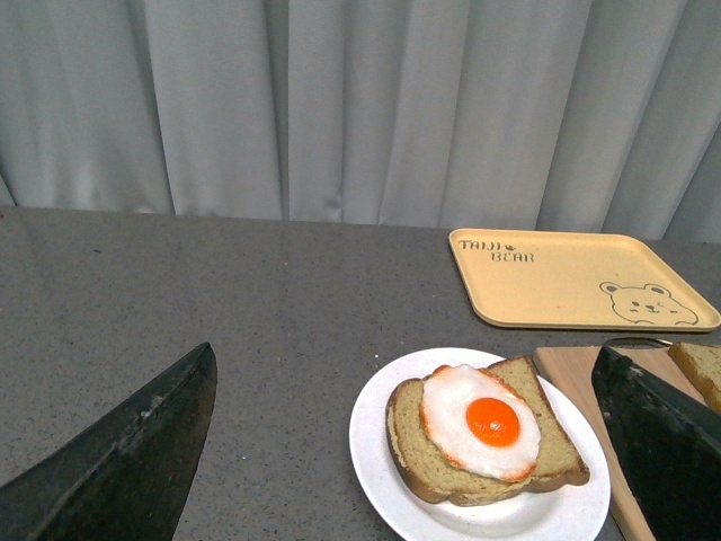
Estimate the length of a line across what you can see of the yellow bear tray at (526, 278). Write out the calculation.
Physical size ≈ 32.2 cm
Edge pixels: (462, 277), (689, 285)
Size in pixels = sqrt((689 - 462)^2 + (285 - 277)^2) = 227 px
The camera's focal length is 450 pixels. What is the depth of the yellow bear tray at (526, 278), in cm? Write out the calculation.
Depth = focal length * physical size / size in pixels = 450 * 32.2 / 227 = 63.8 cm
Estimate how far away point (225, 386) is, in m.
0.428
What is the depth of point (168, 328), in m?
0.495
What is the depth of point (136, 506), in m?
0.069
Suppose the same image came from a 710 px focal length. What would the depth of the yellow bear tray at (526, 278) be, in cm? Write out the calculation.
Depth = focal length * physical size / size in pixels = 710 * 32.2 / 227 = 100.7 cm
